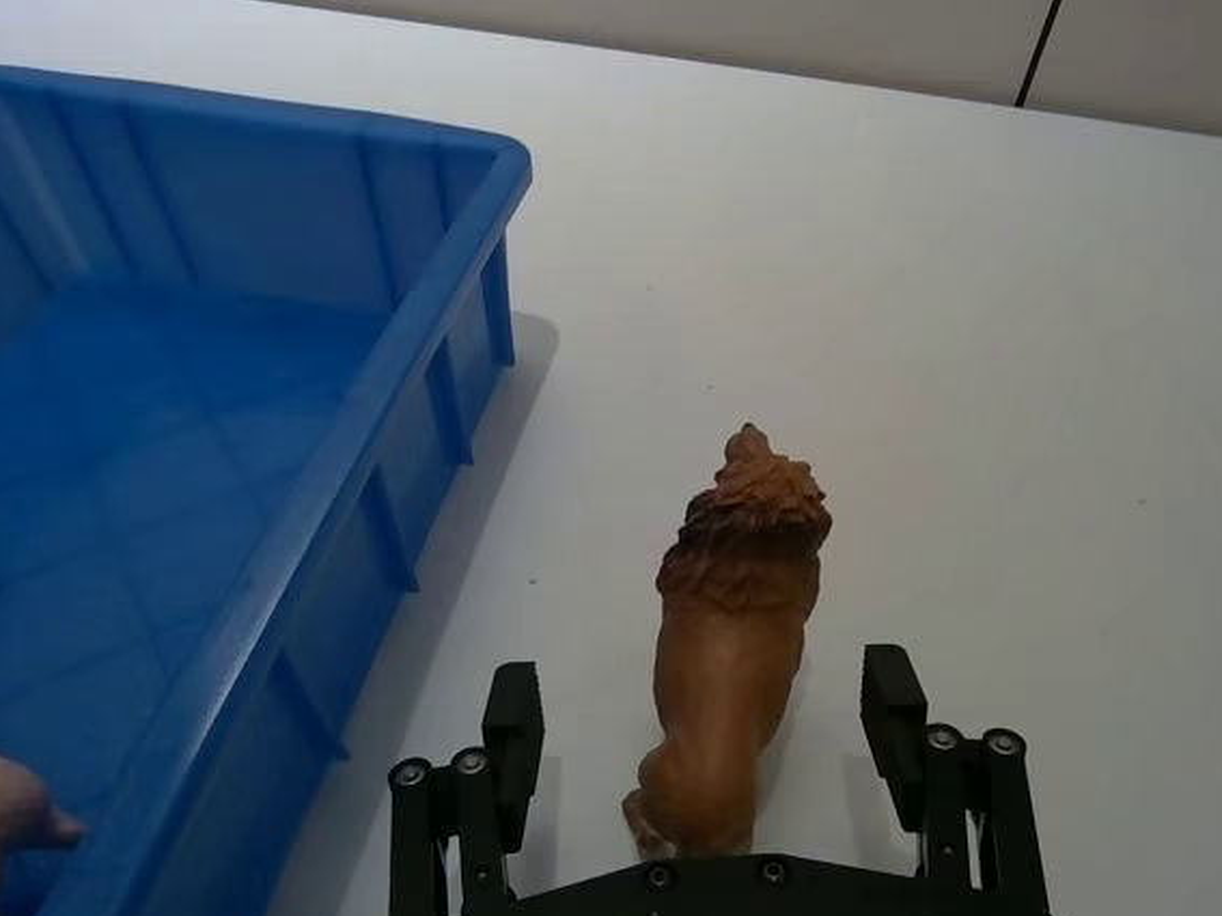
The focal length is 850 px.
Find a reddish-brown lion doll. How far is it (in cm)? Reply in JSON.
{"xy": [736, 595], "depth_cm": 16.7}
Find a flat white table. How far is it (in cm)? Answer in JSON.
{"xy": [1113, 335], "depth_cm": 32.1}
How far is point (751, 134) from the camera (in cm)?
40.4
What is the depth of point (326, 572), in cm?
17.2
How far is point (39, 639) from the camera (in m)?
0.207
